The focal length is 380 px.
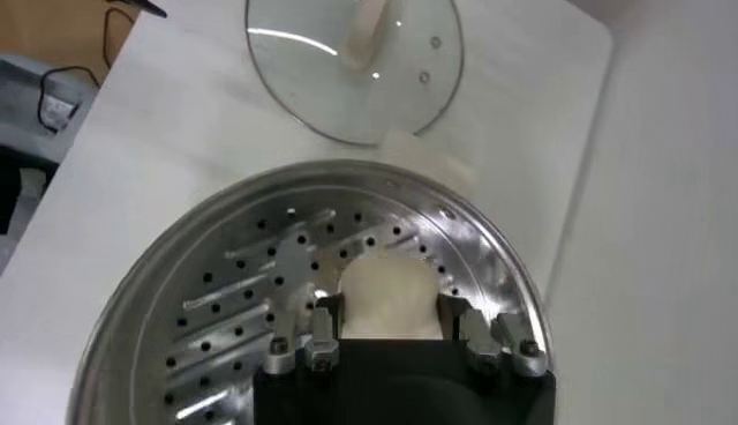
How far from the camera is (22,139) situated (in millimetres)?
793

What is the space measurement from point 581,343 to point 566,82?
1.177ft

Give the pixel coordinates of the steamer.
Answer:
(243,289)

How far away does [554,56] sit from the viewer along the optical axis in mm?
541

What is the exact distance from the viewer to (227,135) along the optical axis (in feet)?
1.385

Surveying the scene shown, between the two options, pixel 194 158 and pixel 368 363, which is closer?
pixel 368 363

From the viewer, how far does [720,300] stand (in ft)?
1.091

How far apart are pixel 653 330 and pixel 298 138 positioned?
42.6cm

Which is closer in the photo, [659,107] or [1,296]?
[1,296]

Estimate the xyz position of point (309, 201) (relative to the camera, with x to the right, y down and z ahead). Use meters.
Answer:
(-0.048, -0.009, 0.283)

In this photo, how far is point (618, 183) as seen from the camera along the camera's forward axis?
18.99 inches

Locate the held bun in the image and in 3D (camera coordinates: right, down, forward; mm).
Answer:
[391,299], at (11, 51, 226)

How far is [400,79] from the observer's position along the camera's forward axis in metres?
0.477

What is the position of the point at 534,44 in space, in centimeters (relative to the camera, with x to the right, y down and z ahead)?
(23.0, -24.1, 53.5)

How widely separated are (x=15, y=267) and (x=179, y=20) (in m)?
0.304

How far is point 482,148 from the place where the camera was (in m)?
0.500

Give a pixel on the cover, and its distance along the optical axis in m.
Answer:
[355,62], 0.464 m

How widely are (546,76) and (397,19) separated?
0.748ft

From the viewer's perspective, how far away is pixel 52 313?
368 millimetres
